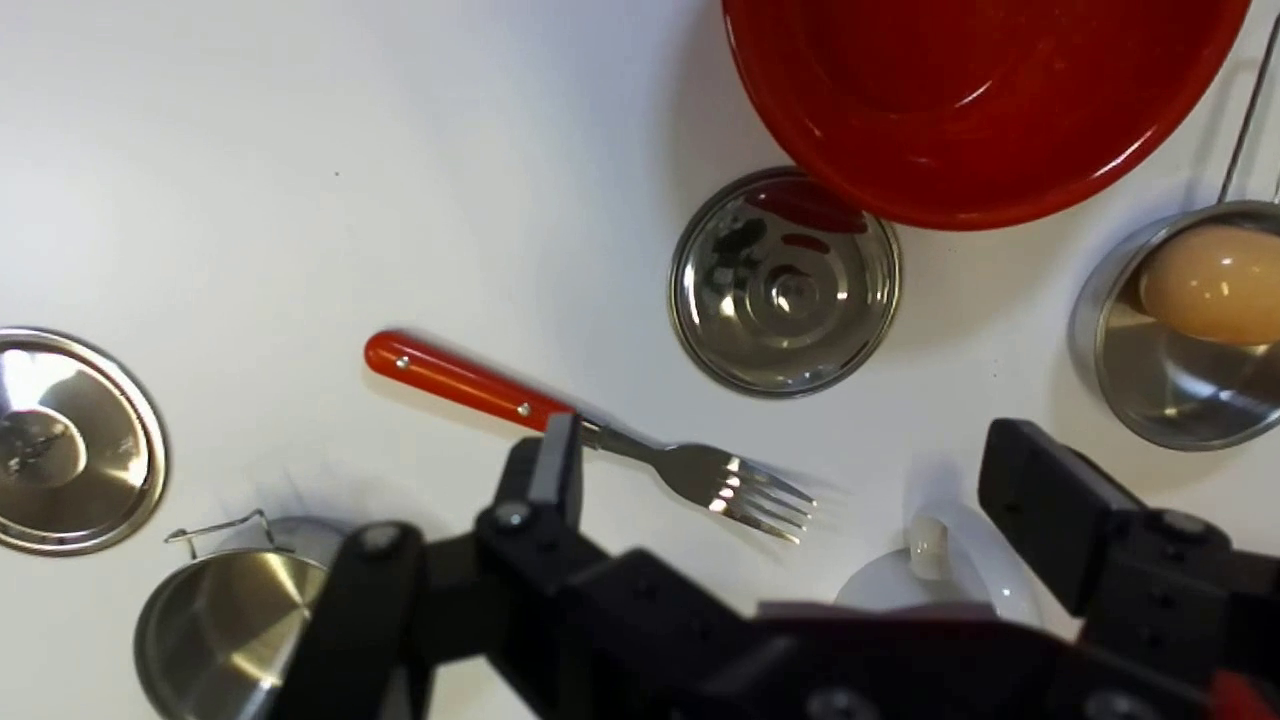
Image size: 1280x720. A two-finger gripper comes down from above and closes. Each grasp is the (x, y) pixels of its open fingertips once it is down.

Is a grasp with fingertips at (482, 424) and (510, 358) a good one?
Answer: Yes

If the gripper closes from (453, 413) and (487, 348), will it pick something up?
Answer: Yes

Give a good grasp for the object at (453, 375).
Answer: [[443, 418], [476, 335]]

